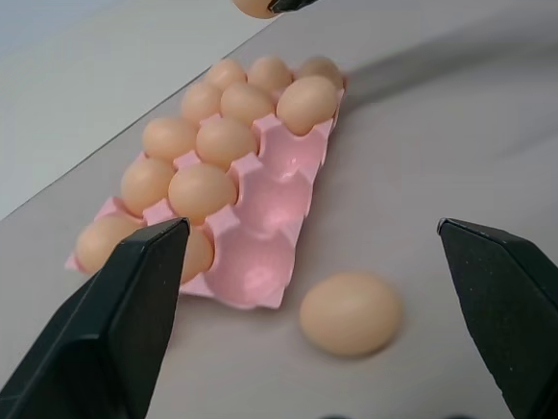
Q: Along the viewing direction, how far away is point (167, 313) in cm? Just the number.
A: 8.4
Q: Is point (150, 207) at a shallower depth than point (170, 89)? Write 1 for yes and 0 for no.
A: 1
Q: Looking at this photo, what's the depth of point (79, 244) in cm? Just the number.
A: 22.1
